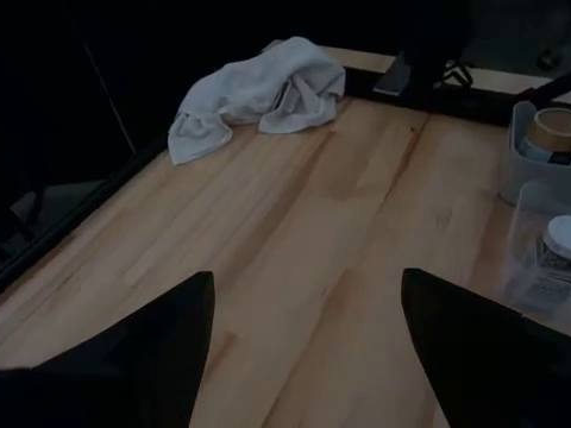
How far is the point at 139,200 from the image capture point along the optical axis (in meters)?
0.60

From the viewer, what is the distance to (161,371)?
2.67 inches

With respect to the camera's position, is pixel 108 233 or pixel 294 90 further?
pixel 294 90

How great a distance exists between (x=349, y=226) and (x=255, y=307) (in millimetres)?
171

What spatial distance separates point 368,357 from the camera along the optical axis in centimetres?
40.5

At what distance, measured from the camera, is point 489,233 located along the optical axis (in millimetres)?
503

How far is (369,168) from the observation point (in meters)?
0.61

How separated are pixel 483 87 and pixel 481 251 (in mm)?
393

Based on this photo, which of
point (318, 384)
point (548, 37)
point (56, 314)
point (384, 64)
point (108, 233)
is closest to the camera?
point (318, 384)

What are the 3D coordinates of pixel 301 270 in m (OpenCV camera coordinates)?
(0.020, 0.071, 0.487)

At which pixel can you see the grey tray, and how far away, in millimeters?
(521, 167), 483 millimeters

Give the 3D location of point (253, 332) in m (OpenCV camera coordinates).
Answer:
(-0.036, 0.134, 0.434)

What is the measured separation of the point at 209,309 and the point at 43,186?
7.161 feet

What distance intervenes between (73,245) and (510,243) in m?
0.59

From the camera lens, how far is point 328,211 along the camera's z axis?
0.55m

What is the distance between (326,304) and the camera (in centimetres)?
45.1

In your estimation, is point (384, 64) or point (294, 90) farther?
point (384, 64)

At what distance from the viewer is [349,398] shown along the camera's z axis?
1.241 feet
